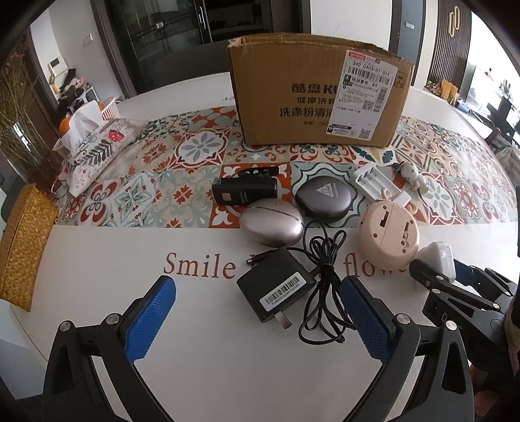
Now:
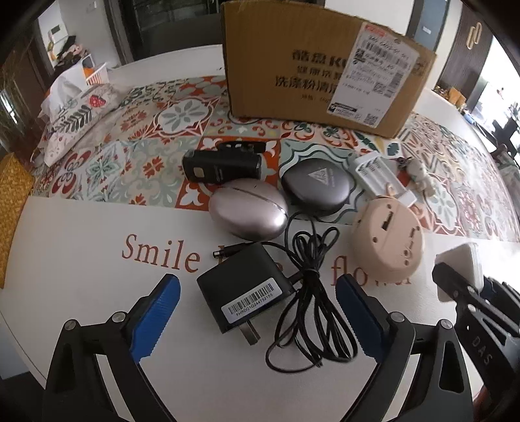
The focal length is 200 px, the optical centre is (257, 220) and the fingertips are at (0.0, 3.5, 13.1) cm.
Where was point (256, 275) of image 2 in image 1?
[284, 272]
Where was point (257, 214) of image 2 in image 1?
[280, 226]
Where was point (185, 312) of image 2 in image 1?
[228, 309]
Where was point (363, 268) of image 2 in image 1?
[369, 261]
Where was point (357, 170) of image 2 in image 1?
[357, 181]
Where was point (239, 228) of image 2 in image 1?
[267, 238]
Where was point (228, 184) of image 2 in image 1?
[252, 205]
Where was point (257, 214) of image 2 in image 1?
[279, 226]
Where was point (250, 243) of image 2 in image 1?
[276, 249]
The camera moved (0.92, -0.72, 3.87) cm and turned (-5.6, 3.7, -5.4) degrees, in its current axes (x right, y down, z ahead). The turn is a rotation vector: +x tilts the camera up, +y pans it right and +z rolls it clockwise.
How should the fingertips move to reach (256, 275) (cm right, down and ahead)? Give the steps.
Match in image 1: (284, 272)
Lens distortion: small
Without the rotation = (284, 272) rotated by (5.6, -3.7, 5.4) degrees = (267, 253)
Shift in y = 253 - 275 = -22 px
Pixels from centre = 253 - 220 = 33 px
Depth = (focal length * move down - pixels from centre * move ahead) / shift = (200 * (-0.72) - 33 * 3.87) / (-22) = (-144 - 127.71) / (-22) = -271.71 / (-22) = 12.4 cm
Right of the camera = (x - centre x) * depth / focal length = (256 - 257) * 12.4 / 200 = -0.1 cm
Down from the camera = (y - centre y) * depth / focal length = (275 - 220) * 12.4 / 200 = 3.4 cm
From the fingertips = (right, down, depth) - fingertips = (-0.1, 3.4, 12.4) - (0.0, 3.5, 13.1) = (-0.1, -0.1, -0.7) cm
Between the fingers? yes
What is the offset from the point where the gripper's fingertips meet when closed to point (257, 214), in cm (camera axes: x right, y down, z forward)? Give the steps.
Match in image 1: (280, 226)
Lens distortion: small
Without the rotation = (280, 226) rotated by (5.6, -3.7, 5.4) degrees = (267, 208)
Shift in x = 267 - 257 = 10 px
Pixels from centre = 267 - 257 = 10 px
Depth = (focal length * move right - pixels from centre * move ahead) / shift = (200 * 0.92 - 10 * 3.87) / 10 = (184 - 38.7) / 10 = 145.3 / 10 = 14.5 cm
Right of the camera = (x - centre x) * depth / focal length = (257 - 257) * 14.5 / 200 = 0.0 cm
Down from the camera = (y - centre y) * depth / focal length = (214 - 220) * 14.5 / 200 = -0.4 cm
From the fingertips = (right, down, depth) - fingertips = (0.0, -0.4, 14.5) - (0.0, 3.5, 13.1) = (0.0, -3.9, 1.4) cm
Between the fingers? no
